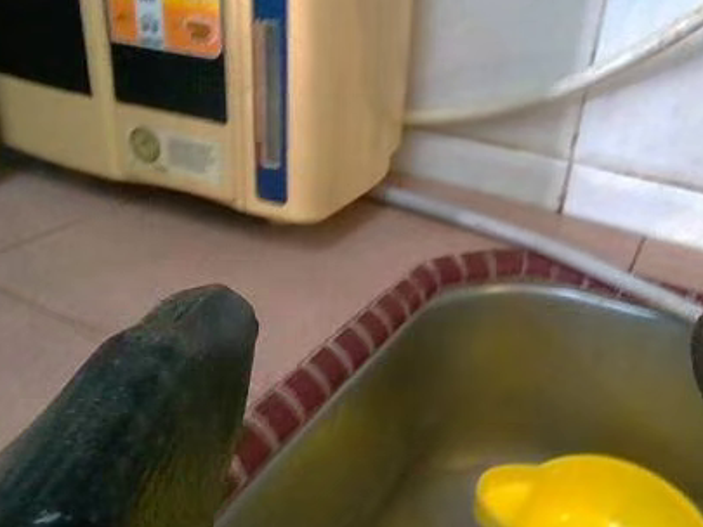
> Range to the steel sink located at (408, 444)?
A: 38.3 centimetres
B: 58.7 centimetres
A
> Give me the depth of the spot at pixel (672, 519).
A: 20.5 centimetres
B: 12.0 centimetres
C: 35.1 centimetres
C
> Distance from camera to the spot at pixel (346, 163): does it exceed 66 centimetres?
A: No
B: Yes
A
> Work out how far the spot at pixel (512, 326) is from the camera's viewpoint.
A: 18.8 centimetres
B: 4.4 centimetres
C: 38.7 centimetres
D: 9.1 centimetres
C
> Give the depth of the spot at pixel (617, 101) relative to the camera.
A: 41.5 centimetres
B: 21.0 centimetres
A
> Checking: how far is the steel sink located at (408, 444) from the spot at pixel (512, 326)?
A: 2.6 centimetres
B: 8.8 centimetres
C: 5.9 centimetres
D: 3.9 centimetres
B
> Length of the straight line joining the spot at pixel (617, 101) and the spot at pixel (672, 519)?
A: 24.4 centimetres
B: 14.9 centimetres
A
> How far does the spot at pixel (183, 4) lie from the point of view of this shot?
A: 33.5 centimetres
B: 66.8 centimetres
A
